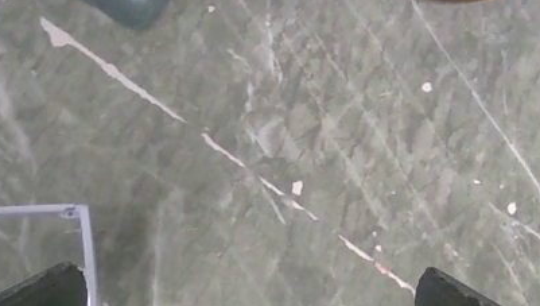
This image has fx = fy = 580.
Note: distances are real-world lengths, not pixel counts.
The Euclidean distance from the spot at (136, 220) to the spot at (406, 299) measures 16.3 centimeters.
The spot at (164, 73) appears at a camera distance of 34.7 centimeters.
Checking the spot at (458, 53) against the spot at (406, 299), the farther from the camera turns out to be the spot at (458, 53).
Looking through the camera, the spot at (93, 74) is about 33.8 centimeters away.
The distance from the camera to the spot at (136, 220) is 31.9 centimeters.
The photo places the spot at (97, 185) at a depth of 32.0 centimeters.
